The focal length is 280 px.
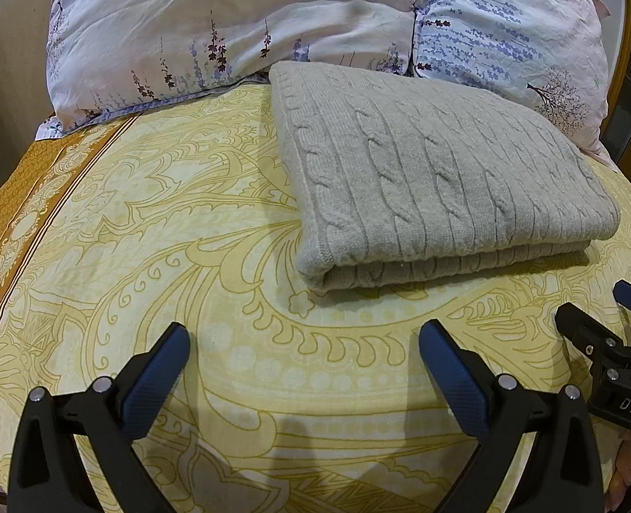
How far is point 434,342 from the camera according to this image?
9.8cm

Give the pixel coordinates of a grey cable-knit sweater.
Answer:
[437, 172]

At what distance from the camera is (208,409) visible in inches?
3.73

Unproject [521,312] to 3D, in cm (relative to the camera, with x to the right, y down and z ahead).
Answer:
(11.6, 3.2, 12.2)

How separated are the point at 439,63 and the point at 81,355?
1.350ft

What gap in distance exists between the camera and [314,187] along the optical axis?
109mm

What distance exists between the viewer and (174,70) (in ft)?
0.74

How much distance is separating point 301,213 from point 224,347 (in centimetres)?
6.7

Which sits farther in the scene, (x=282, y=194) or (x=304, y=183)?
(x=282, y=194)

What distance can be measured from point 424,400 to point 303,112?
148mm

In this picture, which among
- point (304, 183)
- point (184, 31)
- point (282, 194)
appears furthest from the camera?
point (184, 31)

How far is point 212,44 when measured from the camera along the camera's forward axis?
215 millimetres

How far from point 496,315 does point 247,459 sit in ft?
0.45

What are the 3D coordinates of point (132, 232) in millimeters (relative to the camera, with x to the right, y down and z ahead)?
(-115, -15, 146)

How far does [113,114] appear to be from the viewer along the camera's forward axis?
0.26m

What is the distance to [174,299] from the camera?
123 mm

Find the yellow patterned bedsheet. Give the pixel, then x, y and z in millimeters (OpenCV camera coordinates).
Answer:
(226, 297), at (-42, 20, 126)

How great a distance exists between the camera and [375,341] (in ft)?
0.38

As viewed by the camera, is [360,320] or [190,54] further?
[190,54]
